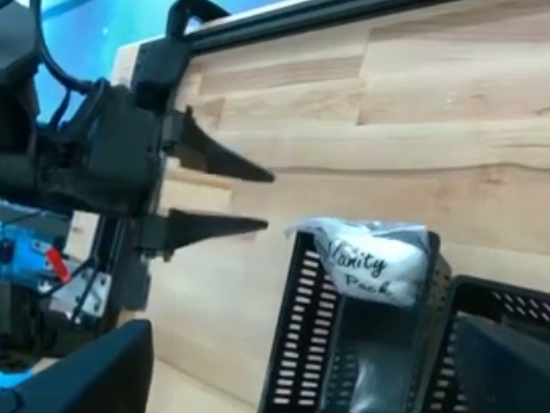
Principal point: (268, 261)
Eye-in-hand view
Query: What would the camera-frame (x right, y down, z forward) coordinates of the white packet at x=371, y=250 be, in centimetres, if you shifted the origin to the gripper's fingertips?
Result: (5.4, -2.2, 21.4)
